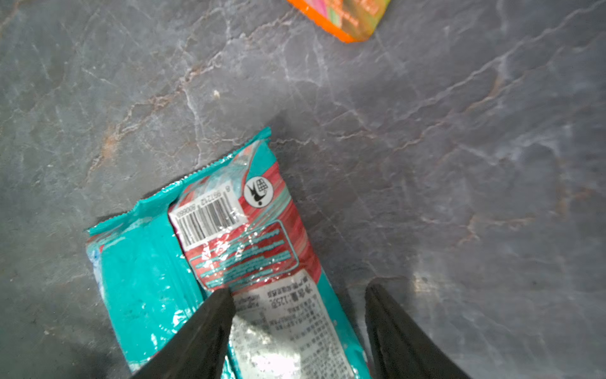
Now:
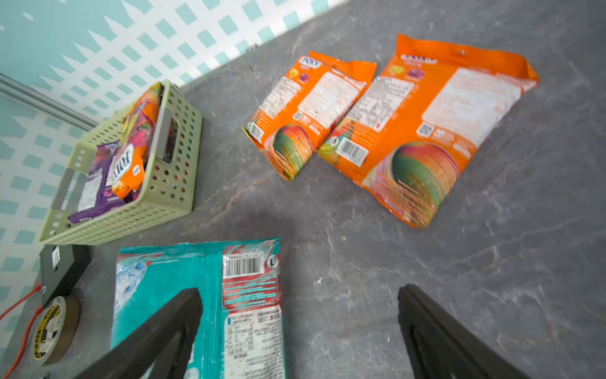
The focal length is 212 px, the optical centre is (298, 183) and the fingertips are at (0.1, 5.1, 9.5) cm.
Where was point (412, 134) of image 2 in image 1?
out of view
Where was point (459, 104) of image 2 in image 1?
out of view
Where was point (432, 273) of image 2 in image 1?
[377, 134]
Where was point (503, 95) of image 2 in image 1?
out of view
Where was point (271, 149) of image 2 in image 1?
out of view
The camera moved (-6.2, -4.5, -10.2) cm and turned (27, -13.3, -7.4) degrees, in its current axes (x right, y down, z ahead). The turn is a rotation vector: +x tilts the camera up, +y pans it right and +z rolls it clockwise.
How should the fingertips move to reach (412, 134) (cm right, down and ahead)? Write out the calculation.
Match in image 1: out of view, so can't triangulate
Depth by eye ≈ 21.2 cm
Right of the camera ≈ 11.4 cm
Down from the camera ≈ -4.6 cm
Offset = (right, down, depth) − fingertips = (11.4, -4.6, 21.2) − (0.1, 5.1, 9.5) = (11.3, -9.7, 11.7) cm
If I closed now, would that point be between the fingertips? no
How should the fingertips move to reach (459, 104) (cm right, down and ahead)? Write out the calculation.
Match in image 1: out of view, so can't triangulate
Depth by eye ≈ 20.0 cm
Right of the camera ≈ 15.2 cm
Down from the camera ≈ -7.0 cm
Offset = (right, down, depth) − fingertips = (15.2, -7.0, 20.0) − (0.1, 5.1, 9.5) = (15.1, -12.1, 10.5) cm
If I closed now, would that point be between the fingertips? no
